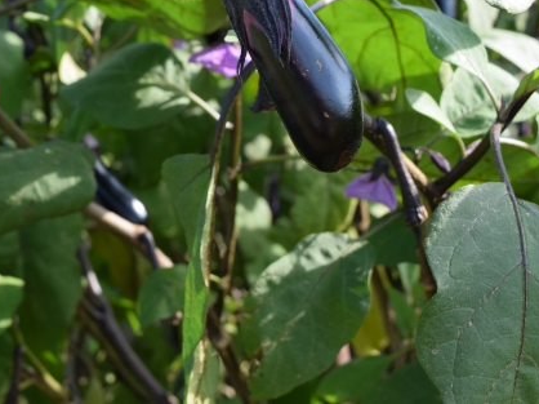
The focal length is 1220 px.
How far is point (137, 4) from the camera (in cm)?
86.3
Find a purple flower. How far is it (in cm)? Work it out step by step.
Pixel: (221, 58)
Endpoints: (190, 58), (249, 60)
Span in the image = sqrt((249 - 190)**2 + (60 - 58)**2) = 59 px
Actual span ~ 4.1 cm
Distance = focal length * actual span / span in the image = 1220 * 4.1 / 59 = 84.8 cm
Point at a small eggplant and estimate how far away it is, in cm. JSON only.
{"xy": [311, 89], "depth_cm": 58.8}
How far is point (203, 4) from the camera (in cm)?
83.7
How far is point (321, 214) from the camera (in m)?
1.036
